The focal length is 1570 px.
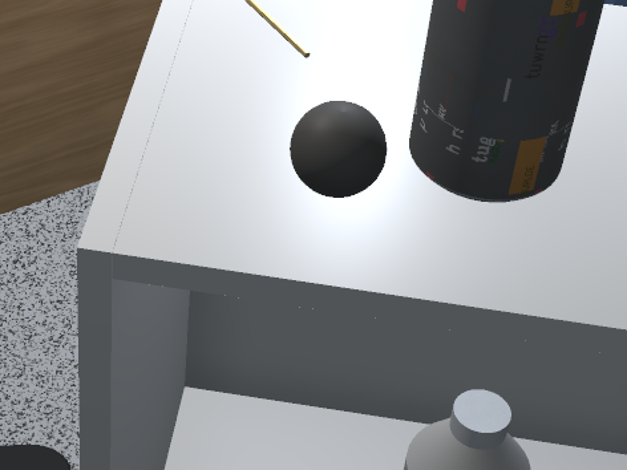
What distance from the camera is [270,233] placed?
0.63 metres

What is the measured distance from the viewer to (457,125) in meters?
0.63

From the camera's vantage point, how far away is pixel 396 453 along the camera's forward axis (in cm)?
97.1

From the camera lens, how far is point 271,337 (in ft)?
3.14

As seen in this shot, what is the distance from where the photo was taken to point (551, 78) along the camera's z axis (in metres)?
0.61

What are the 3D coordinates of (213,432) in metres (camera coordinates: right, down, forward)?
(-0.062, 0.123, 0.970)

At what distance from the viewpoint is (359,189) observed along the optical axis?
2.091ft

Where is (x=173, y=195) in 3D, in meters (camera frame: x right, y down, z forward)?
(-0.058, -0.016, 0.644)

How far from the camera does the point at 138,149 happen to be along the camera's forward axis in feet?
2.18

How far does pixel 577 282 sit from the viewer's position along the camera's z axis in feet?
2.06

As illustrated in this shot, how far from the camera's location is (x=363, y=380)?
3.190ft
